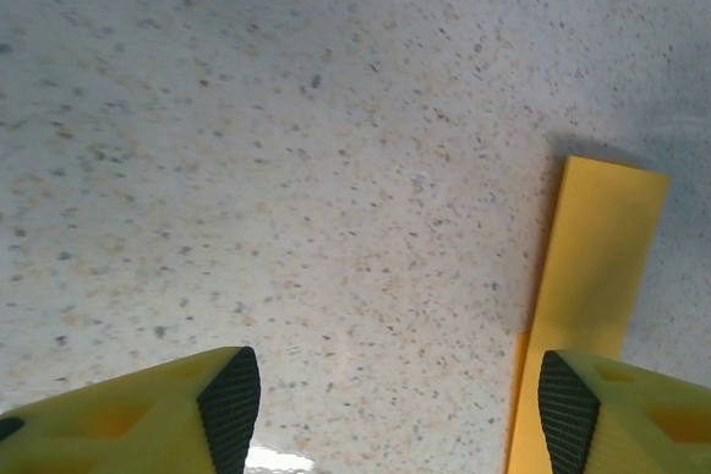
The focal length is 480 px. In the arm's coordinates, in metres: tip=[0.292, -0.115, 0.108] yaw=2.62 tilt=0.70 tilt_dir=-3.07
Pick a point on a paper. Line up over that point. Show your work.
Paper: at (600, 259)
Spot straight below the gripper: (244, 267)
Offset right in the image: about 0.201 m
Offset up in the image: about -0.021 m
Image right, in the arm's axes = (cos(yaw), sin(yaw)) = (cos(2.62), sin(2.62)) = (-0.867, 0.498)
Image up, in the arm's axes = (-sin(yaw), cos(yaw)) = (-0.498, -0.867)
Move = offset right * image right + offset up * image up = 0.201 * (-0.867, 0.498) + (-0.021) * (-0.498, -0.867) = (-0.164, 0.118) m
New position = tip + move = (0.292, -0.115) + (-0.164, 0.118) = (0.128, 0.003) m
Distance to move = sqrt((-0.164)^2 + 0.118^2) = 0.202 m
Lined up before the move (within 0.02 m)? 0.202 >= 0.02, so no
